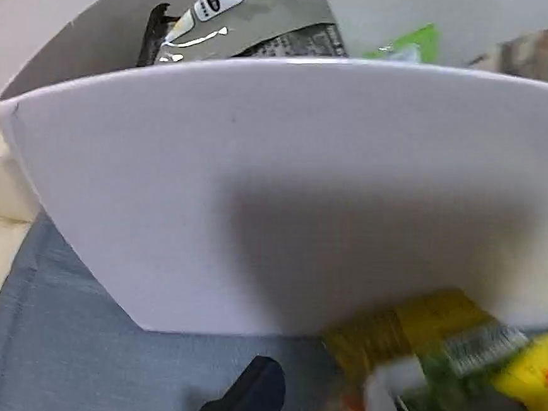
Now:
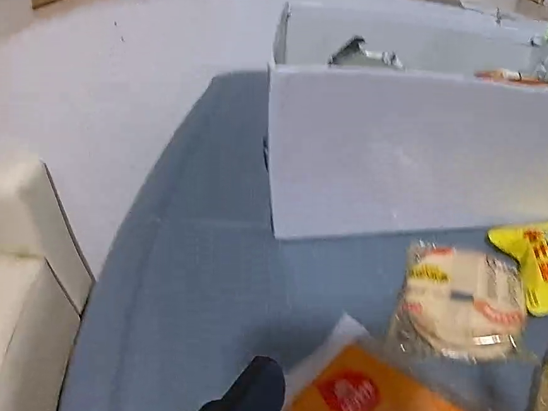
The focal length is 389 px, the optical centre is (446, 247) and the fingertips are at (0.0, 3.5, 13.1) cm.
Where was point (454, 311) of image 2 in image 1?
out of view
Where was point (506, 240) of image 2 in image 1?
[512, 382]
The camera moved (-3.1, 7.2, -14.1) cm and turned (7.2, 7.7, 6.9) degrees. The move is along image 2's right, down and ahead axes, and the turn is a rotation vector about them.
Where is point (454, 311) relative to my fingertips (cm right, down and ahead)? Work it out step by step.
Match in image 1: out of view, so can't triangulate
Depth: about 21.7 cm
Right of the camera = (x - centre x) * depth / focal length = (454 - 446) * 21.7 / 389 = 0.4 cm
Down from the camera = (y - centre y) * depth / focal length = (311 - 247) * 21.7 / 389 = 3.6 cm
Offset = (right, down, depth) - fingertips = (0.4, 3.6, 21.7) - (0.0, 3.5, 13.1) = (0.4, 0.1, 8.6) cm
Would closing now pinch that exact spot? no
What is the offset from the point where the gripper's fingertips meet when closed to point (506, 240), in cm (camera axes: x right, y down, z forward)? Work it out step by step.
Match in image 1: (512, 382)
Lens distortion: small
Without the rotation = (512, 382) rotated by (-7.2, -7.7, -6.9) degrees = (480, 430)
Disparity in y = 430 - 240 = 190 px
Pixels from centre = 430 - 247 = 183 px
Depth = (focal length * move down - pixels from centre * move ahead) / disparity = (389 * 7.2 - 183 * (-14.1)) / 190 = (2800.8 - (-2580.3)) / 190 = 5381.1 / 190 = 28.3 cm
Right of the camera = (x - centre x) * depth / focal length = (506 - 446) * 28.3 / 389 = 4.4 cm
Down from the camera = (y - centre y) * depth / focal length = (240 - 247) * 28.3 / 389 = -0.5 cm
Offset = (right, down, depth) - fingertips = (4.4, -0.5, 28.3) - (0.0, 3.5, 13.1) = (4.4, -4.0, 15.2) cm
Would closing now pinch that exact spot? no
